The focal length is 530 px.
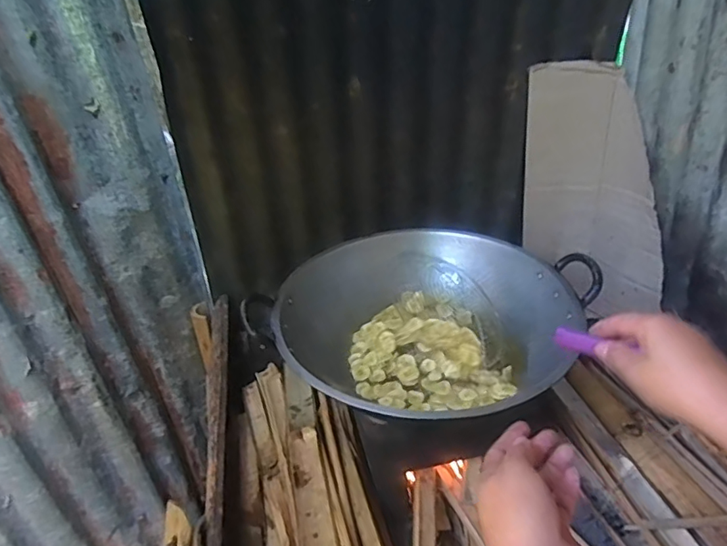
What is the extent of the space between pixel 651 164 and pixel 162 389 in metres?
1.008

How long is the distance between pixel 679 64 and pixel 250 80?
68.4cm

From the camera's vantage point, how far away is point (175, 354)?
3.501 ft

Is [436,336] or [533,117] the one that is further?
[533,117]

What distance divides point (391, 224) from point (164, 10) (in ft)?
1.797

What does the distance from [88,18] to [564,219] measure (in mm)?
912

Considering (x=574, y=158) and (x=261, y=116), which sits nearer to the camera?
(x=261, y=116)

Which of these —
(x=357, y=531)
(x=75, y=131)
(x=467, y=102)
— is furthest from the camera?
(x=467, y=102)

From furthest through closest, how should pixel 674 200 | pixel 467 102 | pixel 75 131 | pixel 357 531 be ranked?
pixel 467 102 > pixel 674 200 > pixel 75 131 > pixel 357 531

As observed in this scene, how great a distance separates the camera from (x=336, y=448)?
0.791m

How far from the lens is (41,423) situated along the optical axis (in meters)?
0.806

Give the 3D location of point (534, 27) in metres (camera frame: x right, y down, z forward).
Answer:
(0.297, -0.428, 0.919)

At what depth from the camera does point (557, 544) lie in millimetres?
317

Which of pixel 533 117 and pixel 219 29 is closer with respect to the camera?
pixel 219 29

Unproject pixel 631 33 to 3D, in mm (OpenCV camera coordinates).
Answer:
(461, -411, 908)

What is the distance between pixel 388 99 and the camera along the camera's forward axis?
38.00 inches

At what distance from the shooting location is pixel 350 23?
34.54 inches

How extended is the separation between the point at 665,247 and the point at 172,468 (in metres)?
1.052

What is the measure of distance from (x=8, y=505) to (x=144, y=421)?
255 mm

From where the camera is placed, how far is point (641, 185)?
3.158 ft

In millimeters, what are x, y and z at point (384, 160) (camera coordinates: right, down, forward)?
(41, -217, 1021)

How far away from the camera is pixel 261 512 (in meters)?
0.760

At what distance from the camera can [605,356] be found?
0.442 meters
